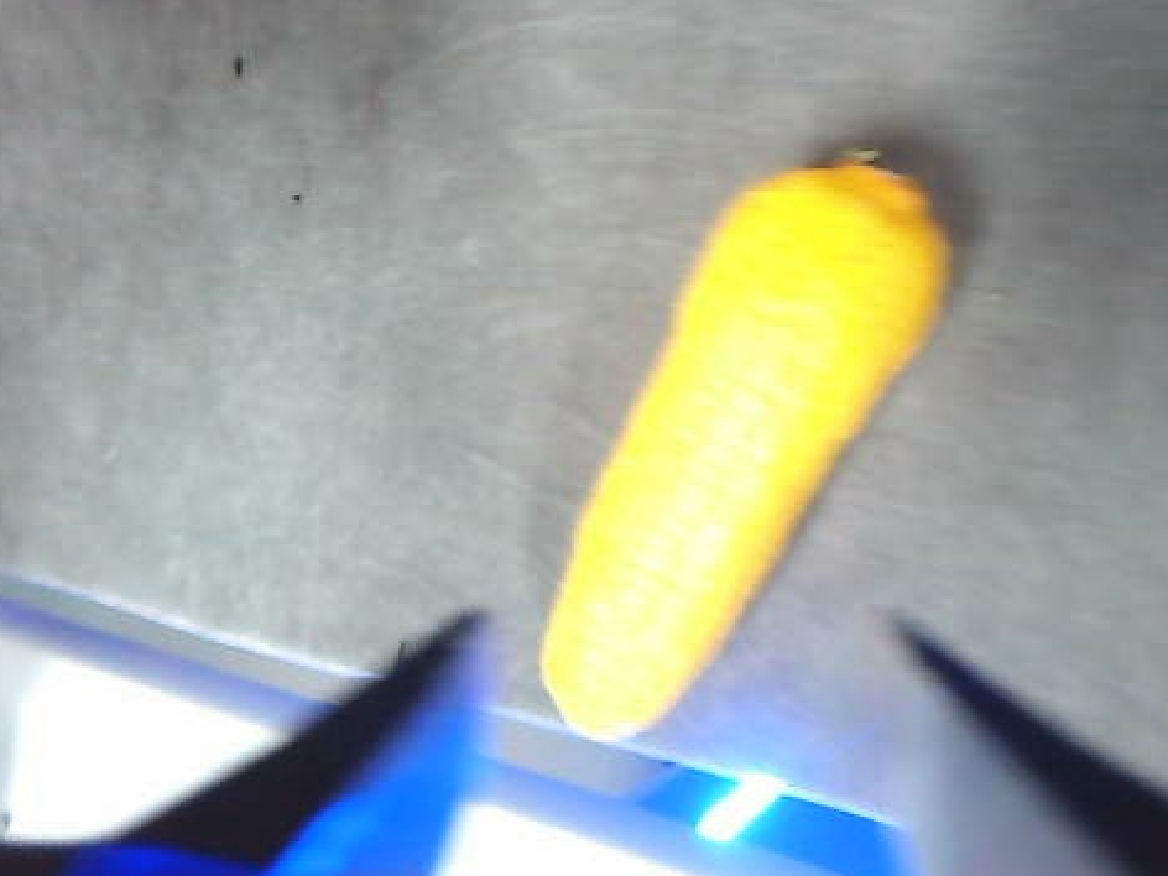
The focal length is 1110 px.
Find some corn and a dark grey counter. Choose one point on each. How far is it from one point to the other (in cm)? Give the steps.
Corn: at (753, 446), depth ≈ 21.9 cm
Dark grey counter: at (209, 275), depth ≈ 30.5 cm
Gap in the image plane ≈ 15.0 cm
Depth gap = 30.5 - 21.9 = 8.6 cm
Straight-line distance = sqrt(gap in the image plane^2 + depth gap^2) = sqrt(15.0^2 + 8.6^2) = 17.3 cm
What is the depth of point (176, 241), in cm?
30.8
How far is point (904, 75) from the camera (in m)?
0.23
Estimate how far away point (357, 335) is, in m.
0.29
